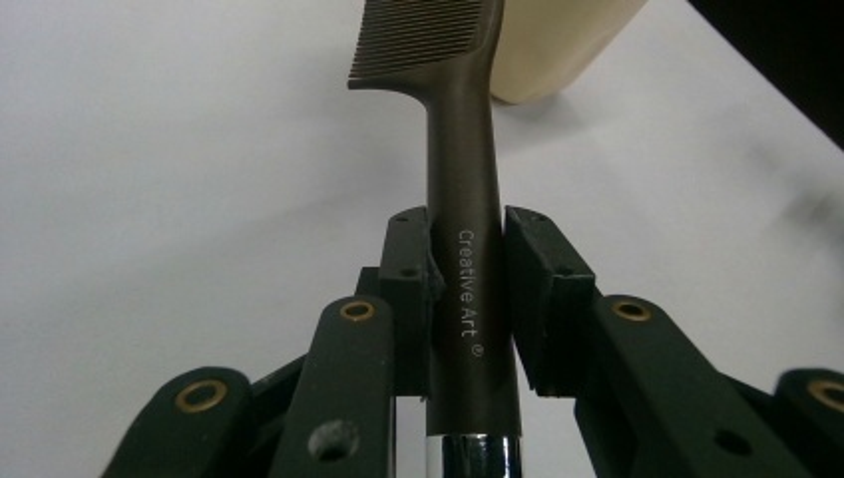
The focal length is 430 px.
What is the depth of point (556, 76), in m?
0.242
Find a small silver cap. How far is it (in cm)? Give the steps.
Pixel: (464, 455)
Edges: (426, 456), (520, 456)
Span in the image = 520 - 426 = 94 px
True span ≈ 1.7 cm
Distance = focal length * true span / span in the image = 430 * 1.7 / 94 = 7.8 cm
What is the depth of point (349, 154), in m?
0.193
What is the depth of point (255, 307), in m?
0.143
